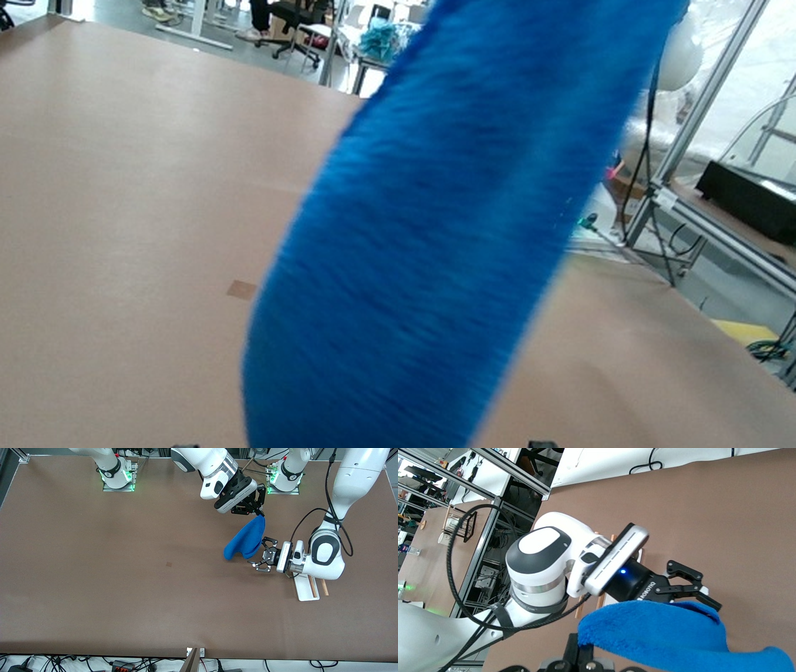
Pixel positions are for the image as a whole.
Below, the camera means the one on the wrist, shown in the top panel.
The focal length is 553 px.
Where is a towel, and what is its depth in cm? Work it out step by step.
Pixel: (442, 256)
Edges: (340, 138), (565, 250)
Apparent span = sqrt((565 - 340)**2 + (250 - 138)**2) = 251 px
Physical span ~ 6.0 cm
Depth = focal length * physical span / apparent span = 553 * 6.0 / 251 = 13.2 cm
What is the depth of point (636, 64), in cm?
11.9
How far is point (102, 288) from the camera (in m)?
0.487
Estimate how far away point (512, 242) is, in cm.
12.4
